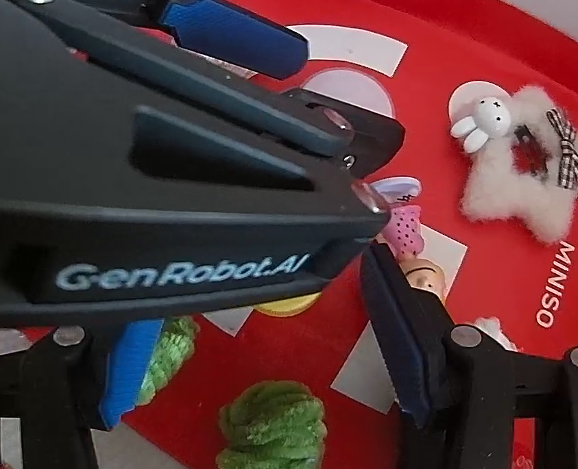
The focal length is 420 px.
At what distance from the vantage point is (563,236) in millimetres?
130

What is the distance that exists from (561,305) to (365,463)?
0.083 metres

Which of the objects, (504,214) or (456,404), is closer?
(456,404)

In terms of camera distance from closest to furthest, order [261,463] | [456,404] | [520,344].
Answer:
[456,404] → [261,463] → [520,344]

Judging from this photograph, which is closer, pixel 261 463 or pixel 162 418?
pixel 261 463

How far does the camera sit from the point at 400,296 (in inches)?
3.58

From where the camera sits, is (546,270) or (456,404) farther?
(546,270)

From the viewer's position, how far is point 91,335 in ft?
0.254

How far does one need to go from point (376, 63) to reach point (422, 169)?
51 millimetres

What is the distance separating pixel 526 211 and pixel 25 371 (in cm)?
14.8

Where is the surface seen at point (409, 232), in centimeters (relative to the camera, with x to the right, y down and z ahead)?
(3.7, 0.0, 12.7)

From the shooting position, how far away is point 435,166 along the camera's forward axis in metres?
0.142

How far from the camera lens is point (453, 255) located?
0.437ft

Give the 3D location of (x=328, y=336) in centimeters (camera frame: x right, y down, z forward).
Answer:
(1.4, 3.5, 14.1)

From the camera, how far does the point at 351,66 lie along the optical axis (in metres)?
0.161

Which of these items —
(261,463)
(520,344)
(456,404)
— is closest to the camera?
(456,404)

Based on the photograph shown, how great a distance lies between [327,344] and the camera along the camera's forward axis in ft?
0.457

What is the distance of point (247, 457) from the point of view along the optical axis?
0.094m

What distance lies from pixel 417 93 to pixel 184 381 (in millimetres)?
138

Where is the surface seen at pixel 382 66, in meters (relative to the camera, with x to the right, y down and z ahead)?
(0.039, -0.067, 0.160)

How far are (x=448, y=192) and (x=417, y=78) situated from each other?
5.2 centimetres

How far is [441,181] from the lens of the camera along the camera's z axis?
0.140m

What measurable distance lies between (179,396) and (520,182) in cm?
13.8
